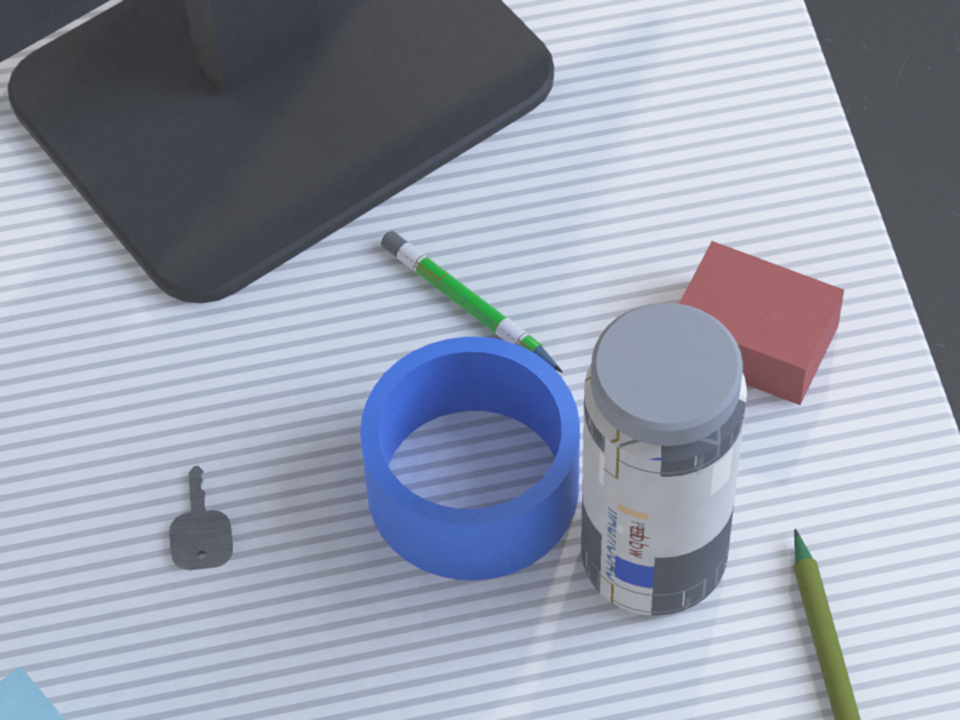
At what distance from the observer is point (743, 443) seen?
117.8 centimetres

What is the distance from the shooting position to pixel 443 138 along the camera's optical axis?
4.126 feet

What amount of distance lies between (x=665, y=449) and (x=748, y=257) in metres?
0.197

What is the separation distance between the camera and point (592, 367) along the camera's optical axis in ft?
3.353

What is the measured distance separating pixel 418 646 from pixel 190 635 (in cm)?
9.5

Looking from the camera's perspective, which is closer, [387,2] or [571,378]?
[571,378]

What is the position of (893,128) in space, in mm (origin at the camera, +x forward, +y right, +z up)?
(2236, 339, 190)

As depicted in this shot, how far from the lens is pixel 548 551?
1151 mm

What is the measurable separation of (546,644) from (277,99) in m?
0.305

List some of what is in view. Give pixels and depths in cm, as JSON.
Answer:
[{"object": "pen", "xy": [463, 296], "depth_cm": 121.2}, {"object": "block", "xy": [768, 317], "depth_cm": 117.8}]

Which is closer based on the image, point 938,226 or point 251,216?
point 251,216

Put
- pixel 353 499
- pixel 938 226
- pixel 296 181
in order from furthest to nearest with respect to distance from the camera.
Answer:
pixel 938 226
pixel 296 181
pixel 353 499

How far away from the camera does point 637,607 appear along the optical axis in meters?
1.124

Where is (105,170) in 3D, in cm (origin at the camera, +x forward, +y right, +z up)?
(125.2, -17.2, 8.7)

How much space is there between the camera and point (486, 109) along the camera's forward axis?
1.266 m

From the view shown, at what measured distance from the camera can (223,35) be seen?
124.1cm

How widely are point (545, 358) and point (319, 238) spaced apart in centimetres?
12.2

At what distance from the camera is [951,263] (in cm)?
216.3
